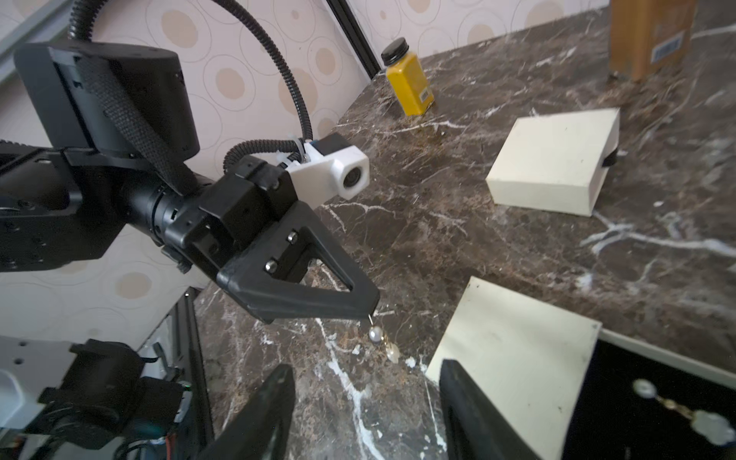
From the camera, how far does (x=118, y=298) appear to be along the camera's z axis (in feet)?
1.79

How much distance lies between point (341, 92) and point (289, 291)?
69.6 centimetres

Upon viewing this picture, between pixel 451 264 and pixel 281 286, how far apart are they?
176 mm

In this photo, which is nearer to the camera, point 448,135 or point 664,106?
point 664,106

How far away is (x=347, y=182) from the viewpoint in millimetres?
219

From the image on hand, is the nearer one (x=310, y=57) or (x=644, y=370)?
(x=644, y=370)

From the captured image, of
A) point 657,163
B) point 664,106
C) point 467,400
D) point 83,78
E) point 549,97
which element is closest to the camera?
point 467,400

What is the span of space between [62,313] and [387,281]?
2.172 ft

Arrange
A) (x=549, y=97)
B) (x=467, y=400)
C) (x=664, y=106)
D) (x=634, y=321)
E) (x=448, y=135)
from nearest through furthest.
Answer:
(x=467, y=400), (x=634, y=321), (x=664, y=106), (x=549, y=97), (x=448, y=135)

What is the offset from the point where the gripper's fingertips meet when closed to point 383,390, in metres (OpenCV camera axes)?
(0.014, 0.084, 0.136)

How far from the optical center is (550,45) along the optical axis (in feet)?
1.17

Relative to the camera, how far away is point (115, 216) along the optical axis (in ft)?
0.60

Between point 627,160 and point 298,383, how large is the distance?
1.235ft

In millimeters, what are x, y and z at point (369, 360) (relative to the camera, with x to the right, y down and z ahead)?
(2, 121, 254)

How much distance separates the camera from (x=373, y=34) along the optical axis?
2.213ft

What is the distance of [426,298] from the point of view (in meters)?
0.26

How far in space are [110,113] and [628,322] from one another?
1.048ft

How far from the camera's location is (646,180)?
20.4 cm

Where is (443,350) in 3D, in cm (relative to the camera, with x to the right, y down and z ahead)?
(5.5, 8.2, 18.6)

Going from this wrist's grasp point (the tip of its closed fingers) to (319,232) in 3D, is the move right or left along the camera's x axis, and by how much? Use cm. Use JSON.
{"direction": "left", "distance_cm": 3.2}

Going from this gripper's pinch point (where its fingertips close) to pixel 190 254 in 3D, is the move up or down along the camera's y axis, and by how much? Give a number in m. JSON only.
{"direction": "up", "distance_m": 0.038}

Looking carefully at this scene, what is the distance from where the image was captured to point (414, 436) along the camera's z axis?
0.20 meters

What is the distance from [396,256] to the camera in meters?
0.31

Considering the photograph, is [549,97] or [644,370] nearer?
[644,370]

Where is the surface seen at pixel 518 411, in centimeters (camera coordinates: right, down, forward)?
(8.5, 9.6, 14.4)

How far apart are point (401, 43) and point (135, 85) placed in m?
0.36

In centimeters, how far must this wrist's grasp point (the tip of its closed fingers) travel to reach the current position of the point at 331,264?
8.3
